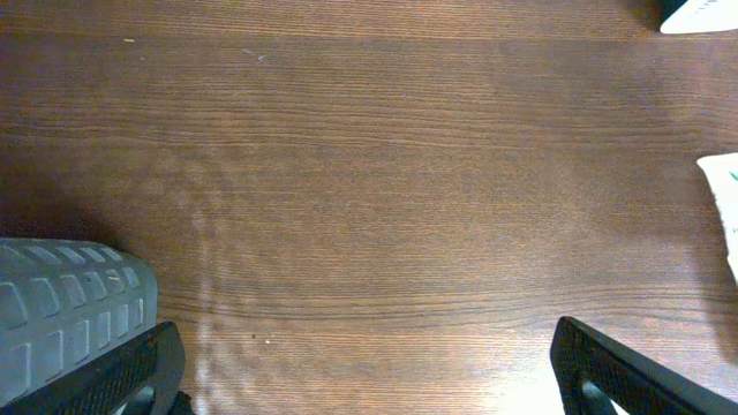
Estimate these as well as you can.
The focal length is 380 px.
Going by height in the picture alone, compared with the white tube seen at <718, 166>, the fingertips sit lower.
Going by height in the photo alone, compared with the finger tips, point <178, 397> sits lower.
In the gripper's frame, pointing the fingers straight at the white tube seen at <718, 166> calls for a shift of 33.7 cm right and 4.9 cm down.
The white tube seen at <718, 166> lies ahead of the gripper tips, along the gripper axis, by 26.9 cm.
